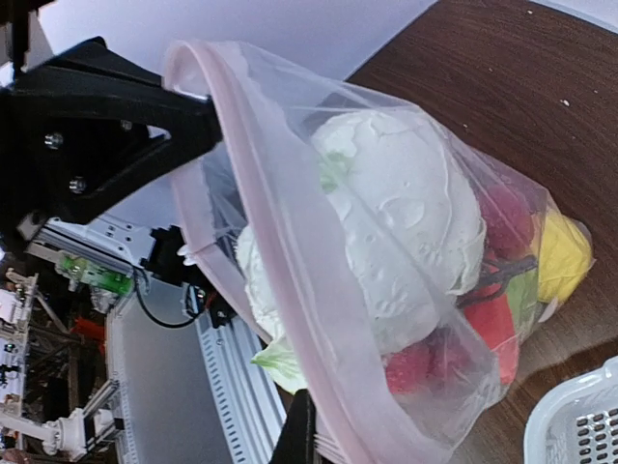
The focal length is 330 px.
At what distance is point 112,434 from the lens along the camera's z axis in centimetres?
59.8

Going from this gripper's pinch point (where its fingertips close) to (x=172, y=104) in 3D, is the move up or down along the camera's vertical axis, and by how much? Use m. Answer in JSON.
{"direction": "up", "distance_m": 0.092}

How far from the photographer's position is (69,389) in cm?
235.8

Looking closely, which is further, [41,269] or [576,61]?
[41,269]

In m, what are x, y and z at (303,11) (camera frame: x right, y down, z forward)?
(-0.019, -0.398, 0.507)

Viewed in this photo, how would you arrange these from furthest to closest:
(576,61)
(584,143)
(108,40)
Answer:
(108,40)
(576,61)
(584,143)

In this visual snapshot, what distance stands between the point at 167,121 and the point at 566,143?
15.52 inches

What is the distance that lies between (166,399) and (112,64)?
625 mm

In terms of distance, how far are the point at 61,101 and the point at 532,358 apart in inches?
14.47

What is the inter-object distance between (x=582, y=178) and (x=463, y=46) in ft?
0.97

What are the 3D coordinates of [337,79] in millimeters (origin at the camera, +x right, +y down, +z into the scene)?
(48, -306, 621)

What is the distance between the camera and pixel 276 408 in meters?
0.39

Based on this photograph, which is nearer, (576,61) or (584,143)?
(584,143)

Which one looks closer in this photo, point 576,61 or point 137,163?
point 137,163

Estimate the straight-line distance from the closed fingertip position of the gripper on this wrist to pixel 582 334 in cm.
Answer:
28.0

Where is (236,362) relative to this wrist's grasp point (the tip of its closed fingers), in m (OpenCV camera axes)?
(-0.121, 0.149, 0.372)

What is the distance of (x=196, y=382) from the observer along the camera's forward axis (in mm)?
502

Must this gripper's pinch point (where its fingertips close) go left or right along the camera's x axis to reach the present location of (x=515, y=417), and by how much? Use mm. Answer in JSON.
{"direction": "right", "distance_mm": 185}

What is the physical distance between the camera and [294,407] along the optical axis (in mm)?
81

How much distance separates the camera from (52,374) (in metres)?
2.46

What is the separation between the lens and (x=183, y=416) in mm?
489

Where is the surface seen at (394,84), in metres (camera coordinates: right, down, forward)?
(0.132, -0.238, 0.491)

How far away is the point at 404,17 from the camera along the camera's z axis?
22.65 inches

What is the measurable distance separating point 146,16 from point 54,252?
43.65 inches

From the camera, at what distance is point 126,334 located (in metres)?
0.73

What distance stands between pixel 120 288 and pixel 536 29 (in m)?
1.06

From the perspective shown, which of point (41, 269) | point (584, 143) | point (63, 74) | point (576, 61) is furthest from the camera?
point (41, 269)
